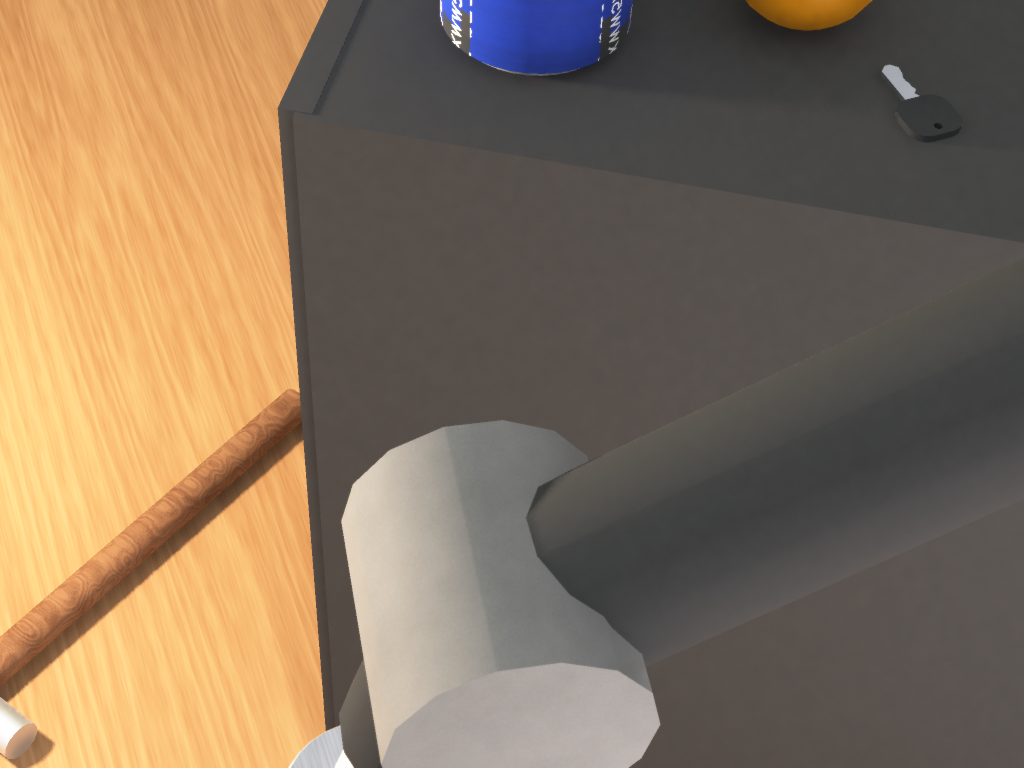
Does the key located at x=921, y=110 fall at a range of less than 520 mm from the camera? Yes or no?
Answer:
No
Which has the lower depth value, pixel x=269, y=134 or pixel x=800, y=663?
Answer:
Pixel x=800, y=663 is closer to the camera.
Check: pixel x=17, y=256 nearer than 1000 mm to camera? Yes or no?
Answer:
No
